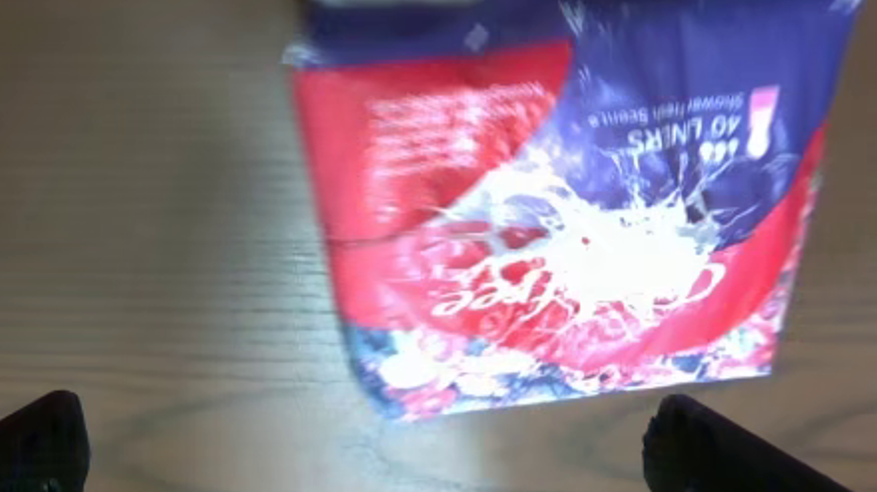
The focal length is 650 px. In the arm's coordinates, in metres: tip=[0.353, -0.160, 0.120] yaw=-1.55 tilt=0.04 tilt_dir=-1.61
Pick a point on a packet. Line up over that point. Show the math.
Packet: at (563, 118)
Spot straight below the gripper: (345, 199)
Error right in the image ≈ 0.050 m
Error up in the image ≈ 0.024 m
Image right, in the arm's axes = (cos(yaw), sin(yaw)) = (cos(-1.55), sin(-1.55)) = (0.021, -1.000)
Image up, in the arm's axes = (-sin(yaw), cos(yaw)) = (1.000, 0.021)
Move = error right × image right + error up × image up = 0.050 × (0.021, -1.000) + 0.024 × (1.000, 0.021) = (0.025, -0.049) m
New position = tip + move = (0.353, -0.160) + (0.025, -0.049) = (0.378, -0.209) m
Distance to move = √(0.025² + (-0.049)²) = 0.055 m
Lined up to begin with (within 0.02 m)? 0.055 ≥ 0.02, so no
